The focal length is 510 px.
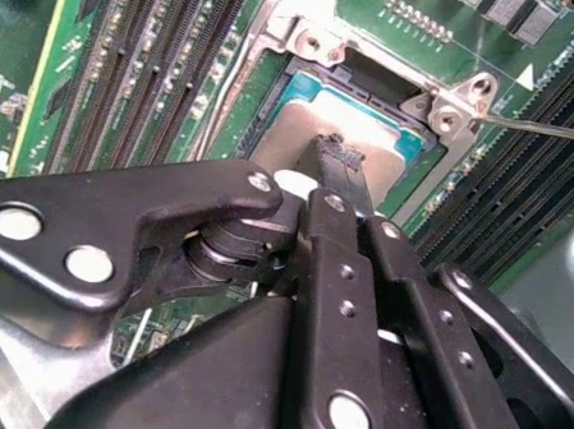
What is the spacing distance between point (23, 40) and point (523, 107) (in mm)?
147

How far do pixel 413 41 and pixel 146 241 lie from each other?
3.74 inches

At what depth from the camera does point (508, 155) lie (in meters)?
0.156

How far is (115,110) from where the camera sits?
0.491ft

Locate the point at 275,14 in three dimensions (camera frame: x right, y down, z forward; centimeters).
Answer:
(-0.3, -5.4, 13.4)

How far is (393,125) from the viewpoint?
0.150 m

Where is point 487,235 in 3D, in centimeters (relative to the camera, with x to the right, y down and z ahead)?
(7.0, 0.7, 17.6)

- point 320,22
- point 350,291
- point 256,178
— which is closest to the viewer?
point 350,291

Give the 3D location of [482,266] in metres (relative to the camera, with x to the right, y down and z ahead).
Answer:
(0.072, 0.019, 0.185)

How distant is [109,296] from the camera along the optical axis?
0.219 feet

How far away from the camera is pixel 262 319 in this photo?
0.079 meters

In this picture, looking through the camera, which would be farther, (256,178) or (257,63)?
(257,63)

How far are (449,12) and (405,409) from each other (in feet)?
0.345

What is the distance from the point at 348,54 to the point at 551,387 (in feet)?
0.315

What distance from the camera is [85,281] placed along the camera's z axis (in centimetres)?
6.6

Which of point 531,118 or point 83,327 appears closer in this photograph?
point 83,327

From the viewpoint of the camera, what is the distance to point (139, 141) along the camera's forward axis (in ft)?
0.513

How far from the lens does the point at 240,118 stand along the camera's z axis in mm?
153

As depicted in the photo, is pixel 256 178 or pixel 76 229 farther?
pixel 256 178

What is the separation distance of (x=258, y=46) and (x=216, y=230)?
0.061 meters

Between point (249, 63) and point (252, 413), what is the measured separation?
0.105 meters

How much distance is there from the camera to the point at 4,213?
0.069 metres

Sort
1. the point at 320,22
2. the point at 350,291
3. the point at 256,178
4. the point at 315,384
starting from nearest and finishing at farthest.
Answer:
the point at 315,384
the point at 350,291
the point at 256,178
the point at 320,22
